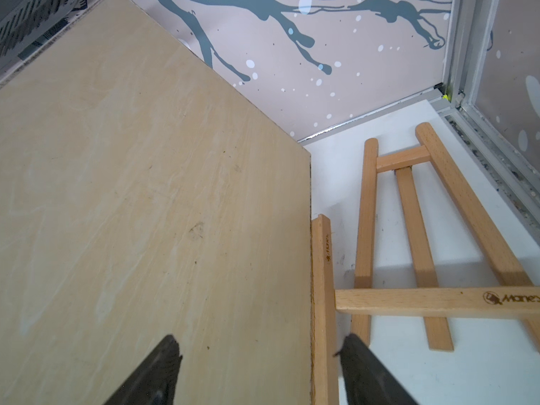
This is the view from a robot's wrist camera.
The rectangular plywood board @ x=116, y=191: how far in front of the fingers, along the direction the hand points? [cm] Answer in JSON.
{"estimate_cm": 9.6}

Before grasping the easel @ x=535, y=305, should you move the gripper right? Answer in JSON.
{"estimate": true}

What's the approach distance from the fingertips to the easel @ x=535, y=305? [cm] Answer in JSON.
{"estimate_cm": 8.0}

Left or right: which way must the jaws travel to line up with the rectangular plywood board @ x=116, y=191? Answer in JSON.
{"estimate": "left"}

